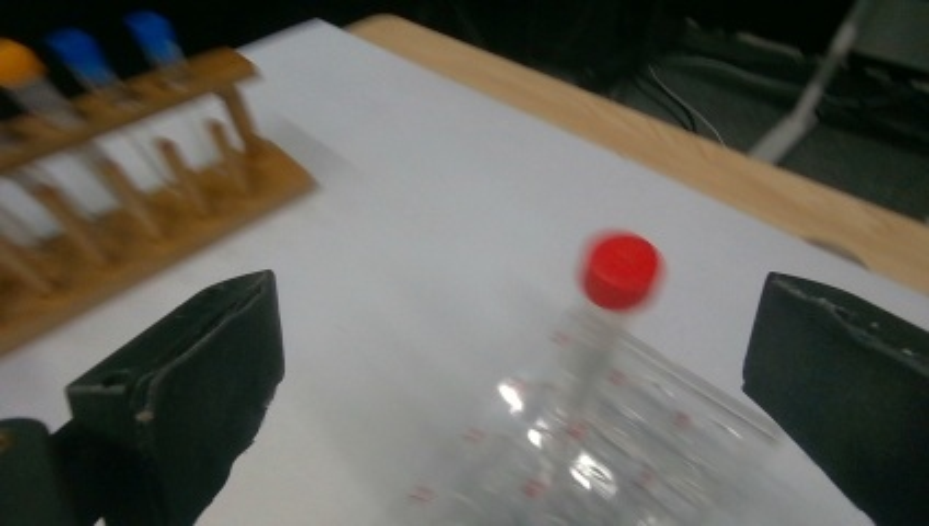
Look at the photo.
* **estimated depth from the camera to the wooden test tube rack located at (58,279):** 10.8 inches
